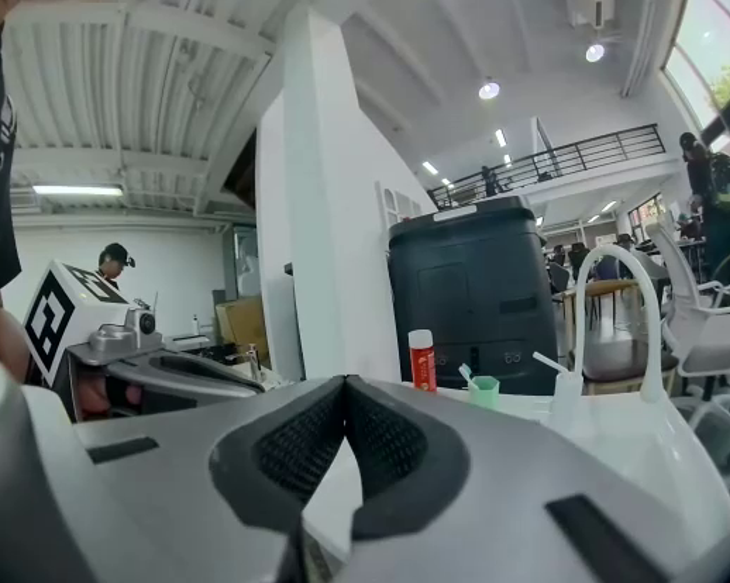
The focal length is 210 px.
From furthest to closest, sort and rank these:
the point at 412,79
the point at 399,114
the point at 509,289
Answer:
the point at 399,114
the point at 412,79
the point at 509,289

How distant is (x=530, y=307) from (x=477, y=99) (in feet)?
17.453

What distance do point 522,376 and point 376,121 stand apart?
532.8 centimetres

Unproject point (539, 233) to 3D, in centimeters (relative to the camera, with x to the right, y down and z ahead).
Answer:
(58.1, -17.8, 58.6)

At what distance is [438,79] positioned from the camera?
114.65 inches

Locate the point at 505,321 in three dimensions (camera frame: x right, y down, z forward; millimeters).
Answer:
(425, 99, 592)

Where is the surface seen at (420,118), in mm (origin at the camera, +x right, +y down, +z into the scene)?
(1331, -3854, 3853)

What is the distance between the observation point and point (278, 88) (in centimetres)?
105.2

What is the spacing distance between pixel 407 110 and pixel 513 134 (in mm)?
2960

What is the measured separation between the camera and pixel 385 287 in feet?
2.264

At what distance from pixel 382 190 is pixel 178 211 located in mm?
3353

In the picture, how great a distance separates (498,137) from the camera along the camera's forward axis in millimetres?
4183

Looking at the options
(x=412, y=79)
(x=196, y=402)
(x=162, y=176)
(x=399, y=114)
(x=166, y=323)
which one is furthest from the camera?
(x=399, y=114)

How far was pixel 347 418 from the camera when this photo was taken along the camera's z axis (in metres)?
0.105

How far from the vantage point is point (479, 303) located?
0.621 metres

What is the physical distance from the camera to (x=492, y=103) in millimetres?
3316

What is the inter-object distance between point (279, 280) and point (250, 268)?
0.941 metres

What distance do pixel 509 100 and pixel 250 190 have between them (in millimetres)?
5760

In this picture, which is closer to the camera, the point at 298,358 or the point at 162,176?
the point at 298,358

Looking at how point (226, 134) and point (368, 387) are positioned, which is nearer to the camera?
point (368, 387)

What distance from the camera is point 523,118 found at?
3.571 metres

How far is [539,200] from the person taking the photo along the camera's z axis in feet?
12.270

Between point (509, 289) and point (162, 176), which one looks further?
point (162, 176)
